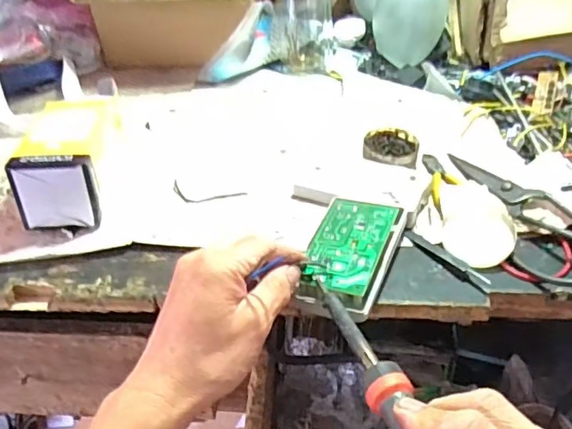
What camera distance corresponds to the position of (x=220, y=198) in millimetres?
495

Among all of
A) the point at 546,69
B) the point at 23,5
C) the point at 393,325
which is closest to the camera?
the point at 393,325

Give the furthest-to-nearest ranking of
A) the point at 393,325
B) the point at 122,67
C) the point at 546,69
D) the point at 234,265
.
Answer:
the point at 122,67, the point at 546,69, the point at 393,325, the point at 234,265

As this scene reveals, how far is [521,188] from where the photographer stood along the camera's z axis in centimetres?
45.4

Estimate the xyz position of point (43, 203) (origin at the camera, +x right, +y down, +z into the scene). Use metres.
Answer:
(-0.202, -0.009, 0.442)

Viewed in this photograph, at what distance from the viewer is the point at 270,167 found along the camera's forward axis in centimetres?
52.7

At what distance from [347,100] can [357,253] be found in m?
0.28

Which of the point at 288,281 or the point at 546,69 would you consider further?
the point at 546,69

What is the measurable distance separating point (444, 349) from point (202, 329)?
291 millimetres

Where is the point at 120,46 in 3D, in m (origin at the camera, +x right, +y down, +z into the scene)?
(-0.230, -0.233, 0.738)

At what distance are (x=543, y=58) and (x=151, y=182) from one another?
46.6 centimetres

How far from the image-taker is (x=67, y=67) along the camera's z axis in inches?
26.68

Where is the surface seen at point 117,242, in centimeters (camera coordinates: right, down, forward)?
(-14.1, 2.3, 44.2)

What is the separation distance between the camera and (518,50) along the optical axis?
0.63m

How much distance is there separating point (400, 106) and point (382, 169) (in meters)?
0.13

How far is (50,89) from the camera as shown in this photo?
674 millimetres

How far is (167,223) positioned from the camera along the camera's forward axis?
463mm

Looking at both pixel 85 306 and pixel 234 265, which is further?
pixel 85 306

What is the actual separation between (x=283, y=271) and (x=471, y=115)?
0.32m

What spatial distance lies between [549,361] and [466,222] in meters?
0.16

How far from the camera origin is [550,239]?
42.9 cm

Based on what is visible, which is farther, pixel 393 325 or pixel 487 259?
pixel 393 325

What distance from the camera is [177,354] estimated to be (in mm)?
304
